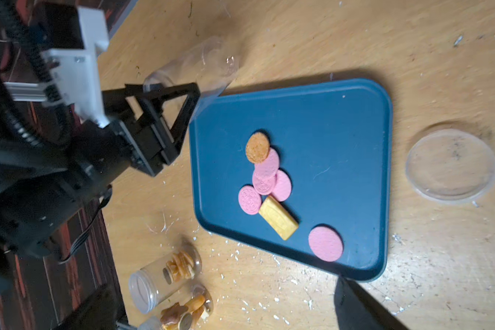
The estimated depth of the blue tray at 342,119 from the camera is 11.3 in.
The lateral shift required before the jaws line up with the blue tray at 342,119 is 5.4 in to the right.
